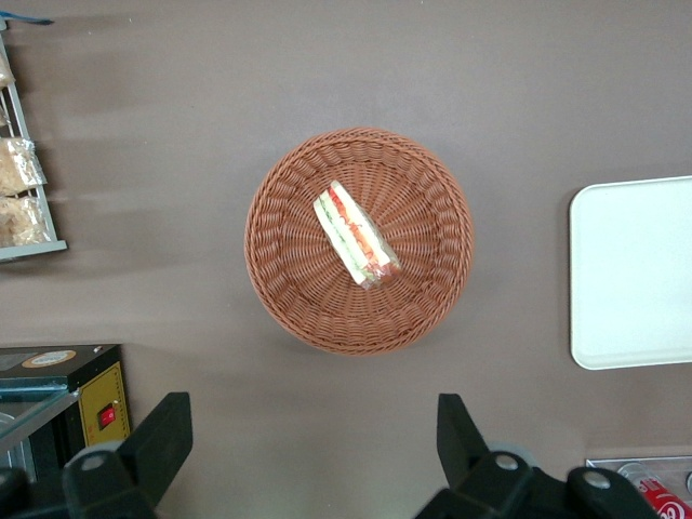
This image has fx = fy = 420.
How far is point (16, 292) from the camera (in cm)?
61.6
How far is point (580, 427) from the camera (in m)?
0.628
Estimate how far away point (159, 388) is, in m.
0.635
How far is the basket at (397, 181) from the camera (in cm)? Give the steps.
Actual span ≈ 29.1 cm
Edge pixels: (278, 322), (439, 161)
Span in pixels = √((439 − 278)² + (322 − 161)²) = 228 px
Distance = focal length × actual span / span in pixels = 420 × 29.1 / 228 = 53.6 cm
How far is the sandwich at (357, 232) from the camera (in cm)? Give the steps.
Actual span ≈ 5.4 cm
Edge pixels: (335, 249), (372, 222)
Span in pixels = √((372 − 335)² + (249 − 222)²) = 46 px
Distance = focal length × actual span / span in pixels = 420 × 5.4 / 46 = 49.3 cm
